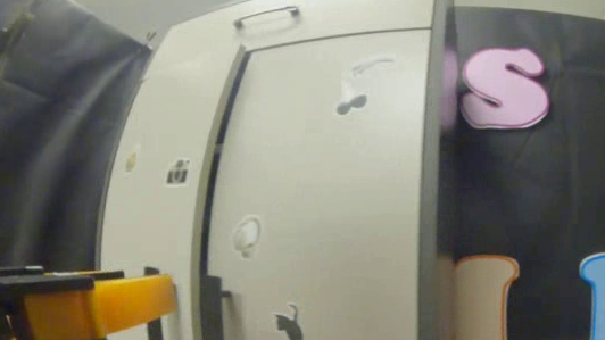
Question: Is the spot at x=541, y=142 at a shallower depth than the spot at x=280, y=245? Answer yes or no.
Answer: no

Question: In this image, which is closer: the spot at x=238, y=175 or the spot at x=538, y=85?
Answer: the spot at x=238, y=175

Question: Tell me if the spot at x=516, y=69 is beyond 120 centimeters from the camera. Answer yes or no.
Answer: no

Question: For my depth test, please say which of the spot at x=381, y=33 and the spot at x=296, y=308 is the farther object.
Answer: the spot at x=381, y=33

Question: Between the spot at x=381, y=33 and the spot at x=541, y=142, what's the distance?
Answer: 43.9 centimeters

